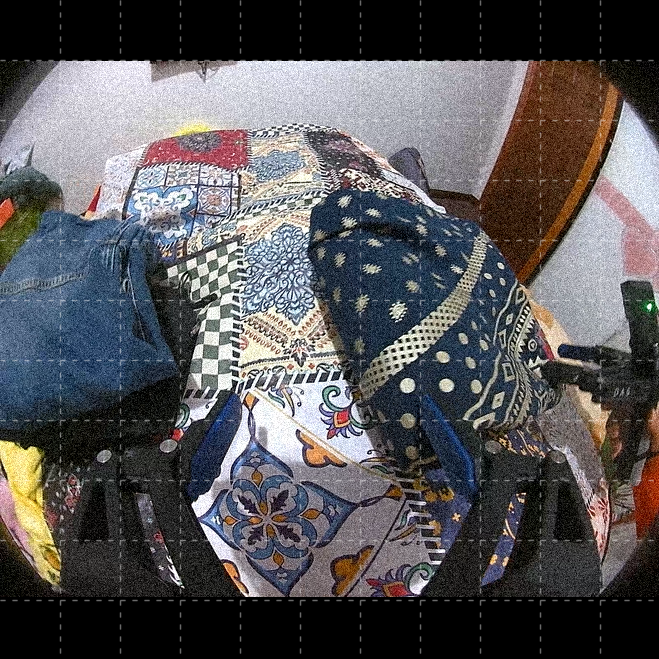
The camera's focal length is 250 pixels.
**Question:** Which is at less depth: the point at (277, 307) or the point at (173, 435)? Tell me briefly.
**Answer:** The nearer one is the point at (173, 435).

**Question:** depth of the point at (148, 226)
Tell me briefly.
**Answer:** Roughly 31.7 cm.

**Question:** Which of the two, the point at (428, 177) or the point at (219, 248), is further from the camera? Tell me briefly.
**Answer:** The point at (428, 177) is further away.

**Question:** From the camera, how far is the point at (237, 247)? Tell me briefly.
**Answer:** Approximately 28.1 cm.

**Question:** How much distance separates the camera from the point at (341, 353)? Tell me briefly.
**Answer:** Roughly 21.1 cm.

